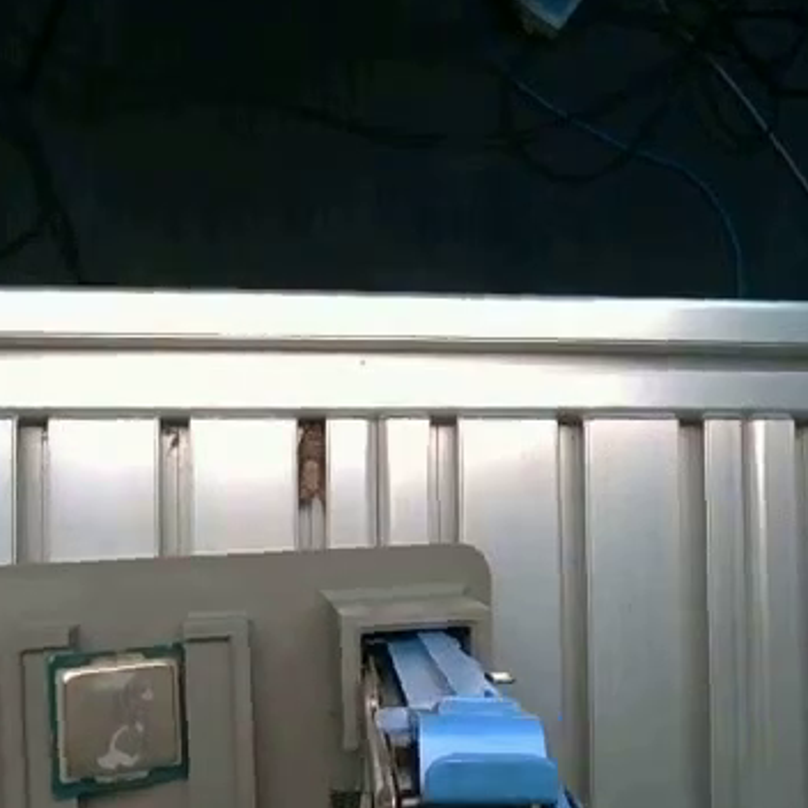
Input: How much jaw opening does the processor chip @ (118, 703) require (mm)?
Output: Around 34 mm
